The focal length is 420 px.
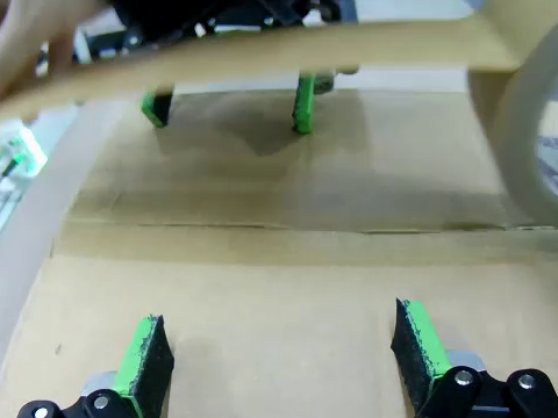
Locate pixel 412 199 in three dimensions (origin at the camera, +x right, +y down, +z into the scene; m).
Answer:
(0.108, -0.008, 0.334)

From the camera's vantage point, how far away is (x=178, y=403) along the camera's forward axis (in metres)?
0.232

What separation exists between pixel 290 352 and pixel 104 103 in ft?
1.297

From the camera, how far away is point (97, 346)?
0.863ft

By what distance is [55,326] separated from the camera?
10.87 inches

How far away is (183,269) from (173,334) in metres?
0.054

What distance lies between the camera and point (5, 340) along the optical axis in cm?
27.1

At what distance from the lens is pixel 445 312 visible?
0.849ft

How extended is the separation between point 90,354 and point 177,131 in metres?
0.249

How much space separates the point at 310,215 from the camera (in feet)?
1.088

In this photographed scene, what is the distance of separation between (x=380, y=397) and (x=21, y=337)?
259 mm

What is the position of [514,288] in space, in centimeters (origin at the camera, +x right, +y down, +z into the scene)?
(16.6, 5.4, 26.4)

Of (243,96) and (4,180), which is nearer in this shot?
(243,96)

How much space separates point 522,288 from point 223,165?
0.886 feet

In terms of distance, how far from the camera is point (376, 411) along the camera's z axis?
22.0 cm

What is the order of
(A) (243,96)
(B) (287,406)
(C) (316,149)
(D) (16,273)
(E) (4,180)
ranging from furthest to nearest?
1. (E) (4,180)
2. (A) (243,96)
3. (C) (316,149)
4. (D) (16,273)
5. (B) (287,406)

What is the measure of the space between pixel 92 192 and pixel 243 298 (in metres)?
0.197

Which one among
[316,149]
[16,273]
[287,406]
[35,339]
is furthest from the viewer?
[316,149]

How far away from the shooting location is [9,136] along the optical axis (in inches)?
22.19

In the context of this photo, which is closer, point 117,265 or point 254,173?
point 117,265

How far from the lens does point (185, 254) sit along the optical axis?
0.315m

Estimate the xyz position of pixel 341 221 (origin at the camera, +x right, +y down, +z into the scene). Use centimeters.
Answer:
(4.8, 0.9, 32.5)

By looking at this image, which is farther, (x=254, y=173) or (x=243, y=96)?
(x=243, y=96)
